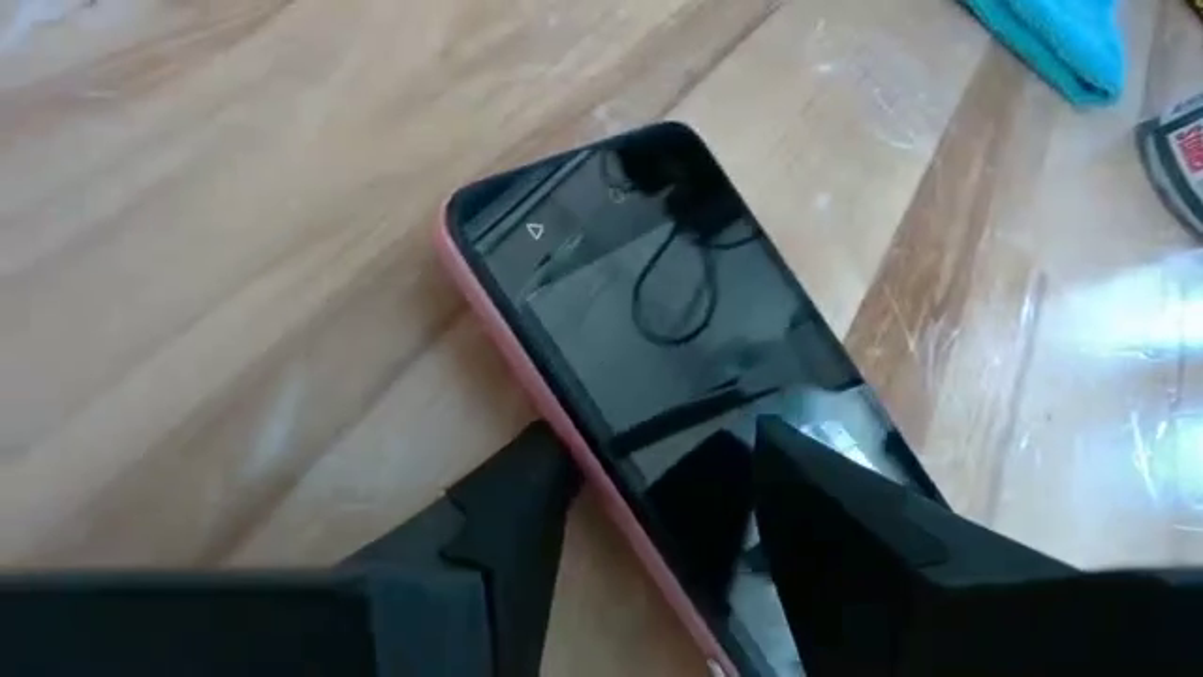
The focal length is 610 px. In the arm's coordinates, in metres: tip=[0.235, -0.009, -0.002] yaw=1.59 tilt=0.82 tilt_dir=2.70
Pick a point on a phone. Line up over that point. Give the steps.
Phone: at (656, 339)
Going straight down, the gripper lands at: (662, 450)
Error right in the picture ~ -0.008 m
Error up in the picture ~ 0.016 m
Picture right, in the arm's axes = (cos(yaw), sin(yaw)) = (cos(1.59), sin(1.59)) = (-0.019, 1.000)
Picture up, in the arm's axes = (-sin(yaw), cos(yaw)) = (-1.000, -0.019)
Move = error right * picture right + error up * picture up = -0.008 * (-0.019, 1.000) + 0.016 * (-1.000, -0.019) = (-0.016, -0.008) m
Goal = tip + move = (0.235, -0.009) + (-0.016, -0.008) = (0.219, -0.017) m
Length of the move = sqrt((-0.016)**2 + (-0.008)**2) = 0.018 m
Already lined up (within 0.02 m)? 0.018 < 0.02, so yes
